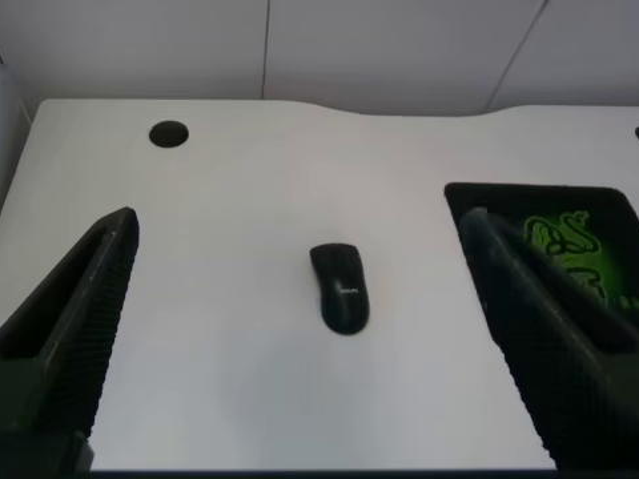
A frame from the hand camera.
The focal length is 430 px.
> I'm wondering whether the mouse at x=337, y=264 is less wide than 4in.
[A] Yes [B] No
[A]
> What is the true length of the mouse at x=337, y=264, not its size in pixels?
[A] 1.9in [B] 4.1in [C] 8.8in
[B]
